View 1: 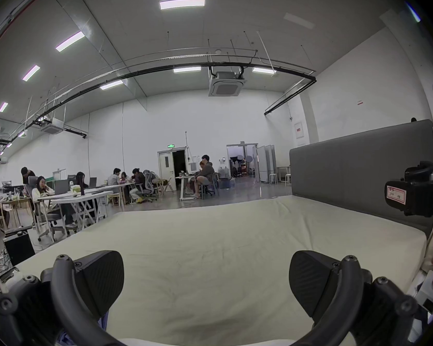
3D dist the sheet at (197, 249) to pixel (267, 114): 8.7 m
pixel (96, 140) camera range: 6.3 m
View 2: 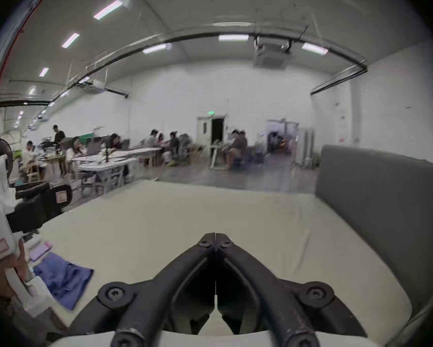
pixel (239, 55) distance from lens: 5.5 m
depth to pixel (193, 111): 6.9 m
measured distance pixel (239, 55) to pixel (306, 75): 3.7 m
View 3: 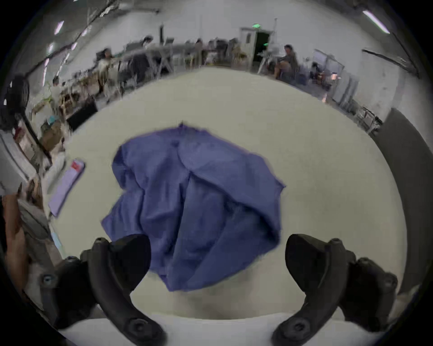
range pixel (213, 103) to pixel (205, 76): 0.4 m
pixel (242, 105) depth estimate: 0.3 m
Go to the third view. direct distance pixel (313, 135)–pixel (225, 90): 0.3 m
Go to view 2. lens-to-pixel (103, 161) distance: 1.3 m
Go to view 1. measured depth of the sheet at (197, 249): 0.6 m
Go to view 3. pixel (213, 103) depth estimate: 0.3 m
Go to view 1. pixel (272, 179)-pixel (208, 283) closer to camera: Pixel (208, 283)
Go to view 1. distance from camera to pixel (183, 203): 4.2 m
